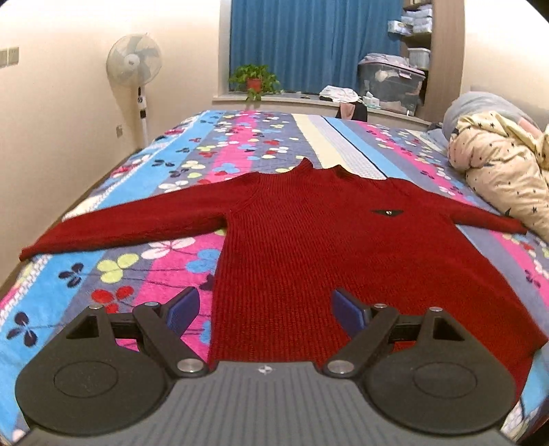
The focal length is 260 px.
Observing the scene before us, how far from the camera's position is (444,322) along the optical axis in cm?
7.5

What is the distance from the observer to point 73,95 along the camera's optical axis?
3.604 ft

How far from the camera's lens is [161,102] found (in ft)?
5.94

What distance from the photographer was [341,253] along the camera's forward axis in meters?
0.37

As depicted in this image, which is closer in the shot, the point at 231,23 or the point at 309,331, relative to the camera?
the point at 309,331

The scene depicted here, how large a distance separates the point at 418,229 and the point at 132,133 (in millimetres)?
2193

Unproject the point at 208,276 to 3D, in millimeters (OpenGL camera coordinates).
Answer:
(-79, -64, -336)

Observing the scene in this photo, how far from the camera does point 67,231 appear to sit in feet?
1.22

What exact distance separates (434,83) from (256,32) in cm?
180.7

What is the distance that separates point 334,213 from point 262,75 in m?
2.02

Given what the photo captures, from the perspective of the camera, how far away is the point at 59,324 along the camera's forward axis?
22.8 centimetres

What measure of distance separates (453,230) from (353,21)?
266.0 cm

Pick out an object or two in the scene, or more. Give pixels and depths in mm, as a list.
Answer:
- bed [112,274]: 318 mm

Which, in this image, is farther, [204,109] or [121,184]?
[204,109]

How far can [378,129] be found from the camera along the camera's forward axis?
4.514 ft

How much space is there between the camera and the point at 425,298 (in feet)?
0.96

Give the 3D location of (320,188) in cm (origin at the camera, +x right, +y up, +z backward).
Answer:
(11.8, 9.0, -54.6)

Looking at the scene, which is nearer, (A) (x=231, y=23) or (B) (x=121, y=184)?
(B) (x=121, y=184)
